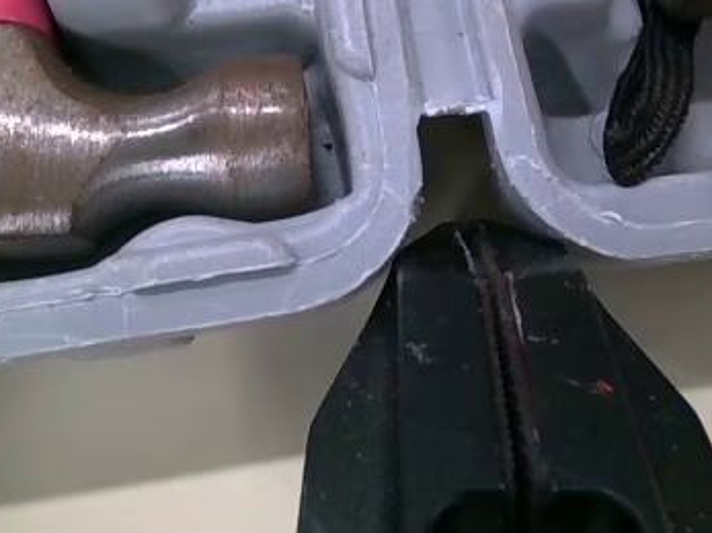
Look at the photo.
**Question:** Find the distance between the spot at pixel column 684, row 466 and the camera.
(A) 61 mm (B) 40 mm
**Answer:** A

**Question:** Tell me the distance between the camera and the spot at pixel column 524, row 113.
(A) 86 mm (B) 54 mm
**Answer:** A

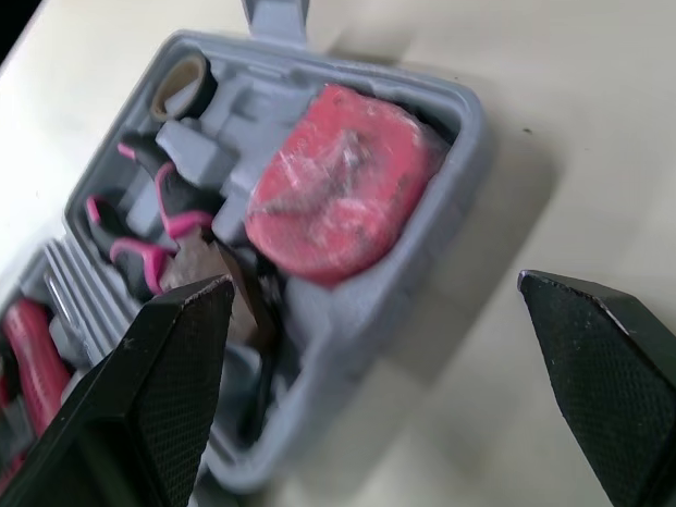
**Question:** Find the distance between the spot at pixel column 504, row 160 and the camera.
(A) 109 mm (B) 56 mm (C) 212 mm (D) 414 mm
**Answer:** A

**Question:** Tell me the distance between the camera and the spot at pixel column 500, row 355.
(A) 98 mm (B) 59 mm
**Answer:** A

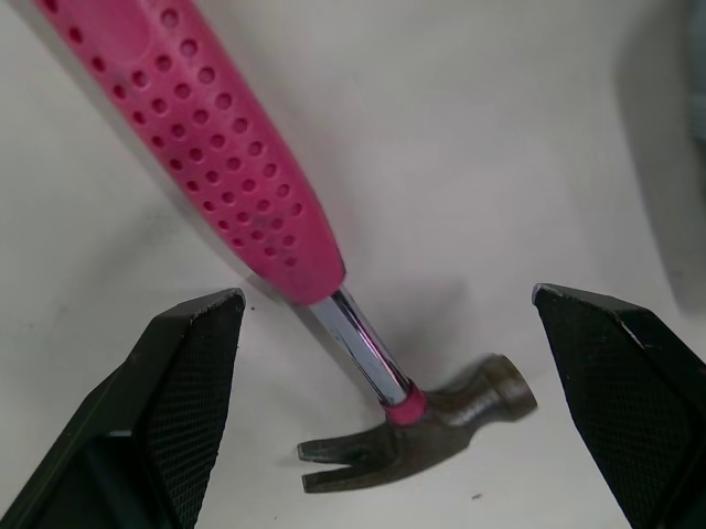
**Question:** Find the distance between the spot at pixel column 626, row 447 and the camera.
(A) 39 mm (B) 70 mm
**Answer:** B

**Question:** Tell me the distance between the camera and the spot at pixel column 263, row 304.
(A) 73 mm (B) 106 mm
**Answer:** B

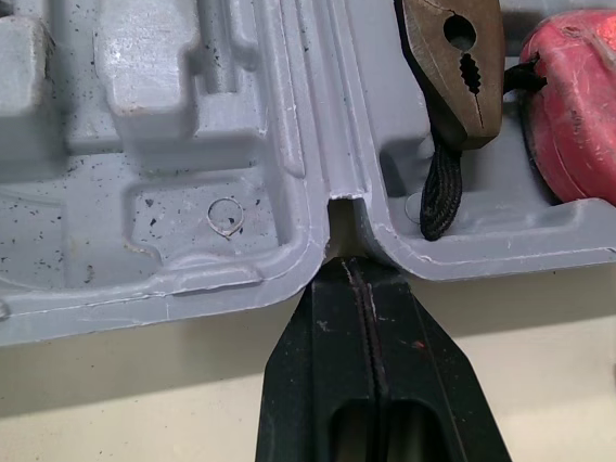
**Question:** Find the distance between the spot at pixel column 279, row 374 and the camera.
(A) 18 mm (B) 64 mm (C) 34 mm
**Answer:** B

**Question:** Tell me the distance between the camera and the spot at pixel column 164, row 86.
(A) 49 mm (B) 28 mm (C) 86 mm
**Answer:** C

